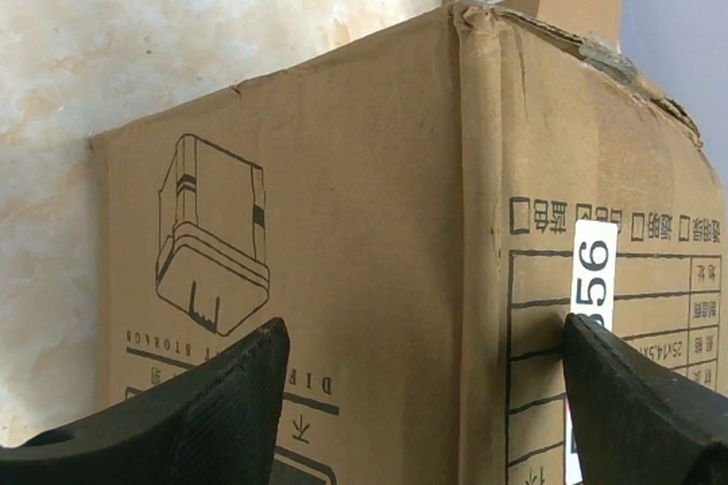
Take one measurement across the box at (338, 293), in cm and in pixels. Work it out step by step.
Physical span ≈ 27.3 cm
Edge pixels: (102, 299), (727, 285)
Span in the image = √((727 - 102)² + (299 - 285)²) = 625 px
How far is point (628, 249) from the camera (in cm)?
16.8
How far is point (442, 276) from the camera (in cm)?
13.0
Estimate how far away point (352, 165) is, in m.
0.15
